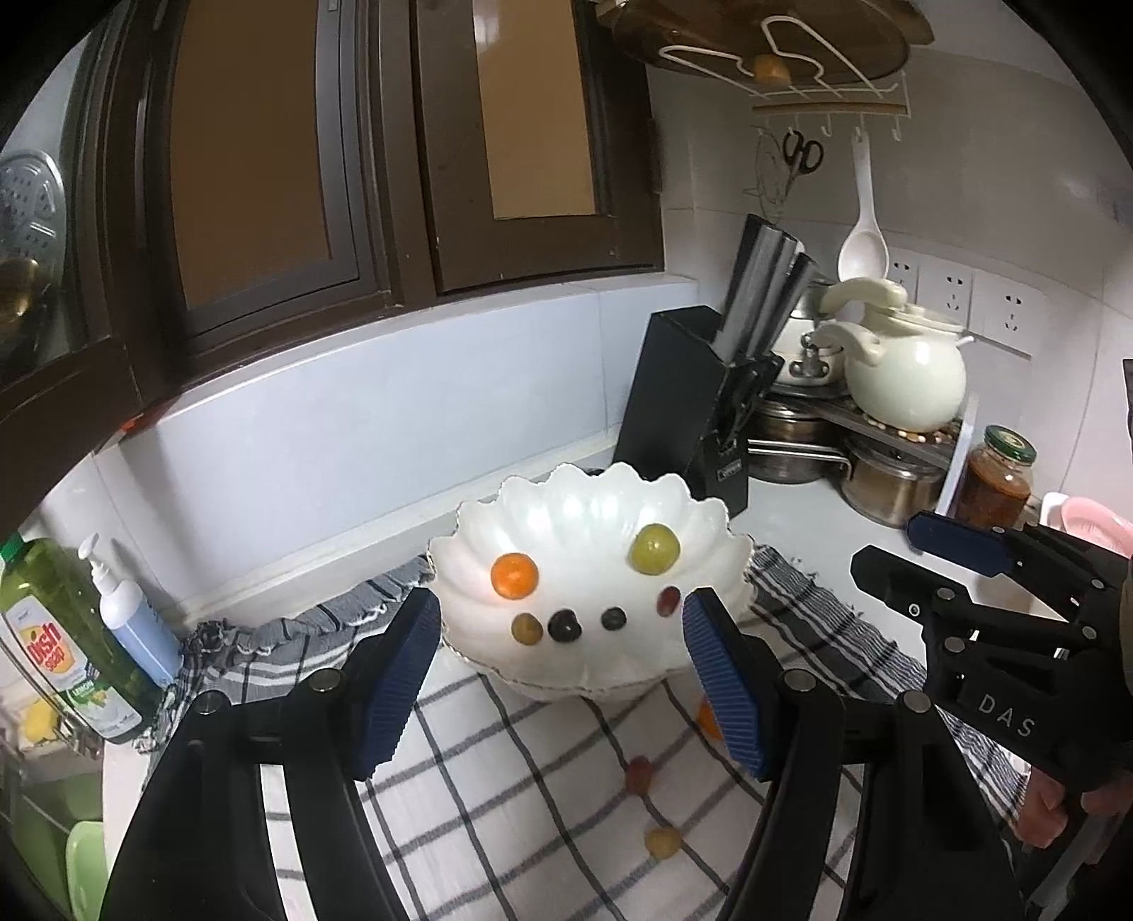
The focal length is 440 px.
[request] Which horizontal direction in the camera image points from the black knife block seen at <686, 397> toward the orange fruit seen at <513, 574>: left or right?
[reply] Left.
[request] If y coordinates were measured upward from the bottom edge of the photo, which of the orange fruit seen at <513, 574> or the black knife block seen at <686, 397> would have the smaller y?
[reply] The orange fruit.
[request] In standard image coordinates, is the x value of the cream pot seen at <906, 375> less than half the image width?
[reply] No.
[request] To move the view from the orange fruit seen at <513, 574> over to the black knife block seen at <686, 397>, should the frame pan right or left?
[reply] Right.
